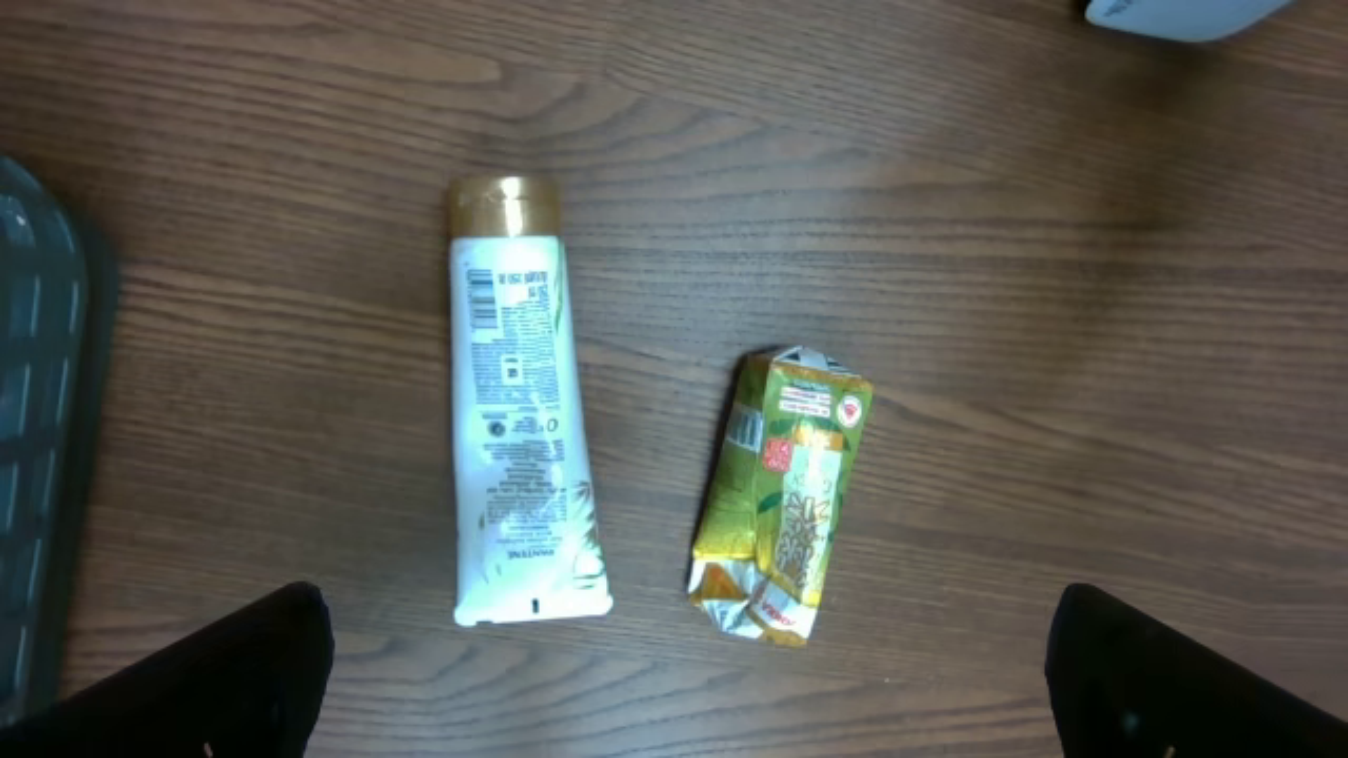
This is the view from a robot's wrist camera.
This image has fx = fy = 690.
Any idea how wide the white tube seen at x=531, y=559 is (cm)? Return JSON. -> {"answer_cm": 5.7}
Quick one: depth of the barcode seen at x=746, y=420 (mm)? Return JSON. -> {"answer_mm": 326}
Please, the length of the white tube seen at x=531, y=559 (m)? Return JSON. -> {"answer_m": 0.210}
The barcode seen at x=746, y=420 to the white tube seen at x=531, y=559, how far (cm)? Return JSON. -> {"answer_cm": 12.1}
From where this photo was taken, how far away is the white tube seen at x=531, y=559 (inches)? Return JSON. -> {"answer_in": 12.8}
